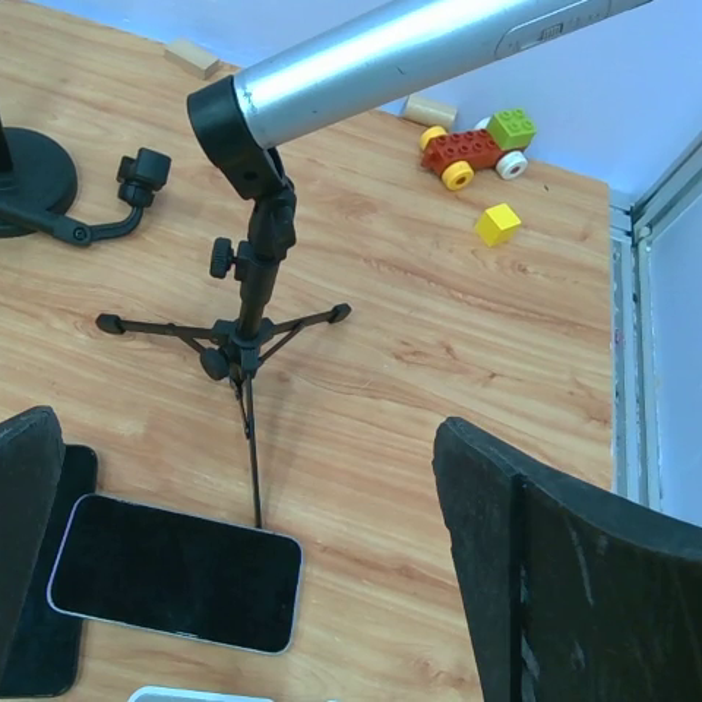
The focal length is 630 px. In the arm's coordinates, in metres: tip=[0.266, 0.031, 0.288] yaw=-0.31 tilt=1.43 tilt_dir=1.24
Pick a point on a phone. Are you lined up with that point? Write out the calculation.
Phone: at (165, 571)
Going straight down, the gripper lands at: (191, 606)
Gap right in the picture ~ -0.017 m
Gap up in the picture ~ 0.020 m
Picture right, in the arm's axes = (cos(yaw), sin(yaw)) = (cos(-0.31), sin(-0.31)) = (0.952, -0.305)
Picture up, in the arm's axes = (-sin(yaw), cos(yaw)) = (0.305, 0.952)
Move = gap right * picture right + gap up * picture up = -0.017 * (0.952, -0.305) + 0.020 * (0.305, 0.952) = (-0.010, 0.024) m
Goal = tip + move = (0.266, 0.031) + (-0.010, 0.024) = (0.256, 0.055) m
Length of the move = sqrt((-0.010)**2 + 0.024**2) = 0.026 m
Lined up (within 0.02 m)? 0.026 >= 0.02, so no
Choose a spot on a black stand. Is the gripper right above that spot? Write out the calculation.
Black stand: at (231, 359)
Going straight down, the gripper lands at: (191, 606)
Gap right in the picture ~ 0.014 m
Gap up in the picture ~ 0.143 m
Picture right, in the arm's axes = (cos(yaw), sin(yaw)) = (cos(-0.31), sin(-0.31)) = (0.952, -0.305)
Picture up, in the arm's axes = (-sin(yaw), cos(yaw)) = (0.305, 0.952)
Move = gap right * picture right + gap up * picture up = 0.014 * (0.952, -0.305) + 0.143 * (0.305, 0.952) = (0.057, 0.132) m
Goal = tip + move = (0.266, 0.031) + (0.057, 0.132) = (0.323, 0.163) m
Length of the move = sqrt(0.057**2 + 0.132**2) = 0.144 m
Lined up (within 0.02 m)? 0.144 >= 0.02, so no
